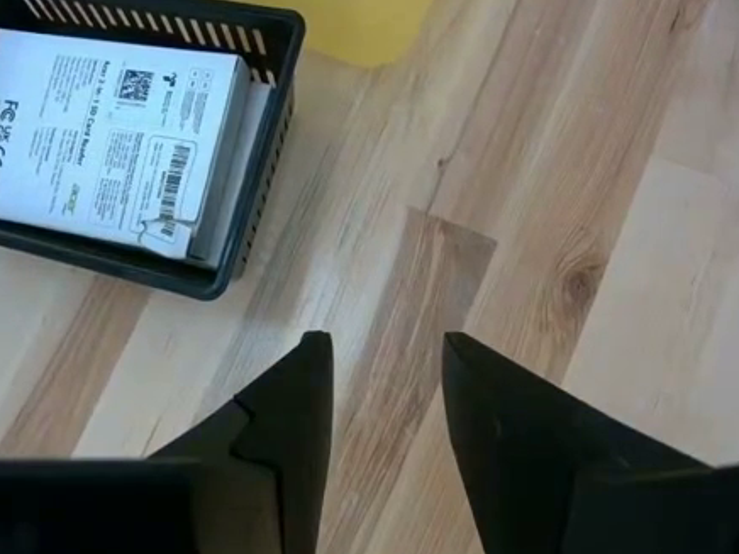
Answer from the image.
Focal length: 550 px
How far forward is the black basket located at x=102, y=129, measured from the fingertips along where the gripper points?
13.3cm in the pointing direction.
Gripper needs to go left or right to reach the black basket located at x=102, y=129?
Left, I think.
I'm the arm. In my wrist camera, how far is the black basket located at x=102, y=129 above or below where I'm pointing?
You need 3.0cm up.
